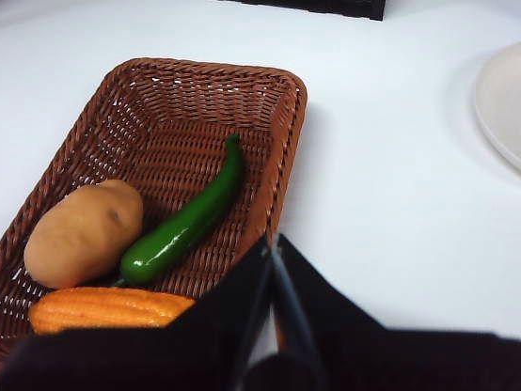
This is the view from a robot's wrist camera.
**Question:** Jaw opening for the tan potato at (78, 242)? Report lengths in cm. Tell me briefly.
**Answer:** Close to 6.0 cm.

**Question:** Camera-wise, the basket at (150, 130) or the orange corn at (84, 306), which is closer? Tell me briefly.
**Answer:** Looks like the orange corn.

